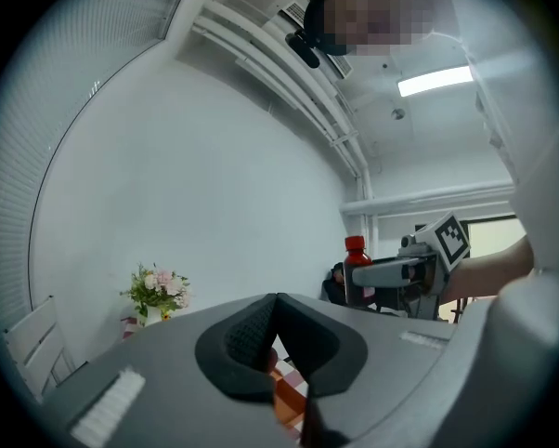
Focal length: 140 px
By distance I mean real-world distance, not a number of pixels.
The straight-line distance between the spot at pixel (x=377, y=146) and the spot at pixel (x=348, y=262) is 116.3 inches.
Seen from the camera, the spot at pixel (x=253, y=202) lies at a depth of 42.4 inches.
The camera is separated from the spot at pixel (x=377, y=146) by 82.4 inches.
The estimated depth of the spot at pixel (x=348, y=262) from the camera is 8.1 inches.
